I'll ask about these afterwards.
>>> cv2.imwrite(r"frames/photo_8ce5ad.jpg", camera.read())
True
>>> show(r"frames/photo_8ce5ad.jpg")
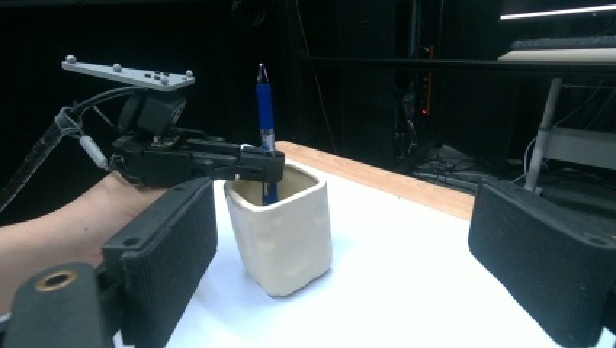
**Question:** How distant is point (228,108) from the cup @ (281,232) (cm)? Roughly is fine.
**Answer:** 133 cm

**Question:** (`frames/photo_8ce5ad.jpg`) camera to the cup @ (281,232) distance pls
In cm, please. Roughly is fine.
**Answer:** 28 cm

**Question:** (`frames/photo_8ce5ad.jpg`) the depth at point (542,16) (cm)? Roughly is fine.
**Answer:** 124 cm

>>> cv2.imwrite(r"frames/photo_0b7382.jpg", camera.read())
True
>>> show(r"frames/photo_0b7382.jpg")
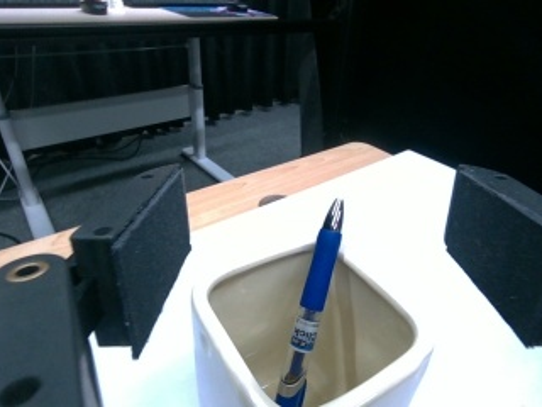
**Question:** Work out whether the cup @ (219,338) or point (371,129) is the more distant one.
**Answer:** point (371,129)

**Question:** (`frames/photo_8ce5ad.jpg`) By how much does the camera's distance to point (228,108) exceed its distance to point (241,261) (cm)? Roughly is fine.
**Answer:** 116 cm

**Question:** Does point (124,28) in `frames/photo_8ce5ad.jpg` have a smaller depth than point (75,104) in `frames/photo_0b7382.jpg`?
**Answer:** yes

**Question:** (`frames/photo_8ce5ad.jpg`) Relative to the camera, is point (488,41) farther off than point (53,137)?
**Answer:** yes

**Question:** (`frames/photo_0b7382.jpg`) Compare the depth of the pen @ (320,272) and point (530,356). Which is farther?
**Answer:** point (530,356)

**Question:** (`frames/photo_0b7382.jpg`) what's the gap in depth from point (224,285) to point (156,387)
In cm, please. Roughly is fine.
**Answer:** 7 cm

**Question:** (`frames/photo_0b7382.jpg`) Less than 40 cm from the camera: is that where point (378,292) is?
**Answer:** yes

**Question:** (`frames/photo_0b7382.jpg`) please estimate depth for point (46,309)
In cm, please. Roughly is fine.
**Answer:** 6 cm

